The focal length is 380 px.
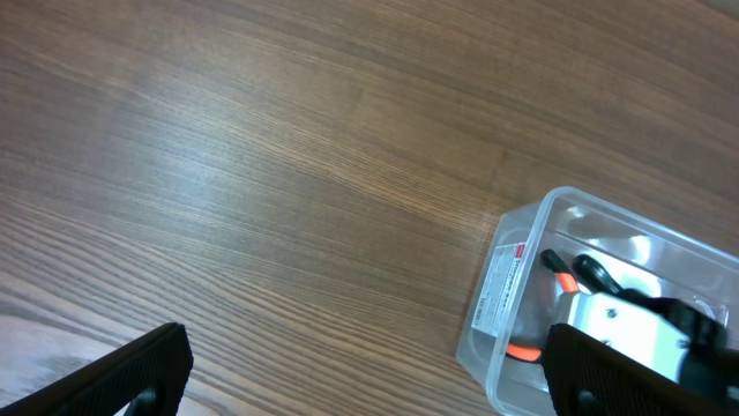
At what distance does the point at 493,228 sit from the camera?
0.393 meters

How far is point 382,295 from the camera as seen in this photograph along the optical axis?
1.208 feet

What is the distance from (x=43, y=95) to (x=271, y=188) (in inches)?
8.91

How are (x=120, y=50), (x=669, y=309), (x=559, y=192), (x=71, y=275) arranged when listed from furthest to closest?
(x=120, y=50) > (x=71, y=275) > (x=559, y=192) > (x=669, y=309)

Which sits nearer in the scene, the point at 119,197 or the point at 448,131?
the point at 119,197

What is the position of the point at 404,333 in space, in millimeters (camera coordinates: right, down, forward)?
(34, 121, 367)

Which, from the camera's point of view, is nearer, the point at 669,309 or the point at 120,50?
the point at 669,309

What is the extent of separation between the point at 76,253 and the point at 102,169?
0.079m

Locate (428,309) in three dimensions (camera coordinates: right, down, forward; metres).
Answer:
(0.058, 0.099, 0.373)

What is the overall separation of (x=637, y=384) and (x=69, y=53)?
0.475 meters

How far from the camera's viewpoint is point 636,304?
27.6cm

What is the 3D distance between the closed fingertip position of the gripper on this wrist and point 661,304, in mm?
274

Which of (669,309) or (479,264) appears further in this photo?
(479,264)

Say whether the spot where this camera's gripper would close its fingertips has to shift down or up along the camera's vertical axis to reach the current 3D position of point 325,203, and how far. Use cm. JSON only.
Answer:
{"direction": "up", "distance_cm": 3.9}

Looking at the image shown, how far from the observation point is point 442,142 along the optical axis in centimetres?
39.6

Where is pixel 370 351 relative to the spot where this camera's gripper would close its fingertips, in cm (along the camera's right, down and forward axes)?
(0.1, 10.3, 26.5)

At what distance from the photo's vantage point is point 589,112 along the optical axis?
0.426 meters

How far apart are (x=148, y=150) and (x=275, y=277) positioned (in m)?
0.170

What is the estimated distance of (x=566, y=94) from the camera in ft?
1.390

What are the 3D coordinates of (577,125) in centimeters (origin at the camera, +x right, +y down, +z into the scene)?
(23.5, -9.5, 42.1)

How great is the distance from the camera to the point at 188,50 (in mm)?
369

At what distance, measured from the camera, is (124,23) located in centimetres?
36.3

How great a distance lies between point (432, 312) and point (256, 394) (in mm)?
182

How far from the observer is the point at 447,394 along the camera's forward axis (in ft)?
1.202

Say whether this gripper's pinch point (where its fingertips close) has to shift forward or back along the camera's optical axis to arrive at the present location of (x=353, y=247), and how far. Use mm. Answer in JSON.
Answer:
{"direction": "forward", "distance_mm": 274}

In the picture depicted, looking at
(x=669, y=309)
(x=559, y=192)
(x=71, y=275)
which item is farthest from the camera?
(x=71, y=275)

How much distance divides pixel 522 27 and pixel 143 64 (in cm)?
40.6
